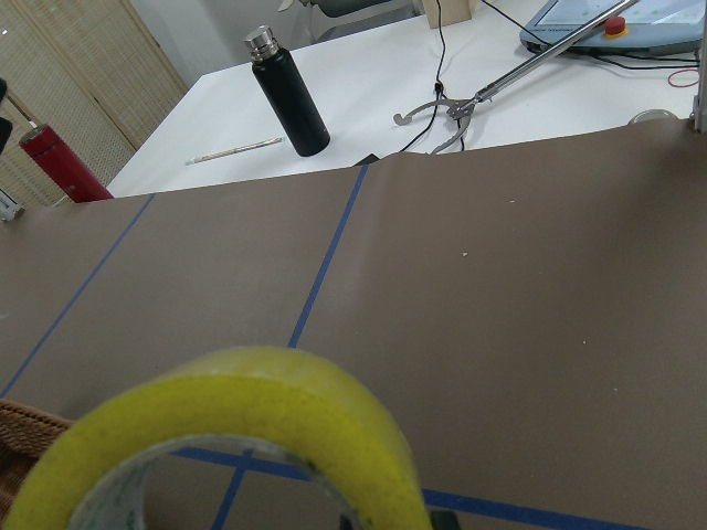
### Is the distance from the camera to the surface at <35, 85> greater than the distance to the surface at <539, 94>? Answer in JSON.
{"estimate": true}

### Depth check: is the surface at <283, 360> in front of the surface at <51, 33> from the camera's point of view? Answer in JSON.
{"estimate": true}

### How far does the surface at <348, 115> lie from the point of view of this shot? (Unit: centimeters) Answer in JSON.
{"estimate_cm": 100.5}

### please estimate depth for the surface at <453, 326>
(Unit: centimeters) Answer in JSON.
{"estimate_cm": 45.5}

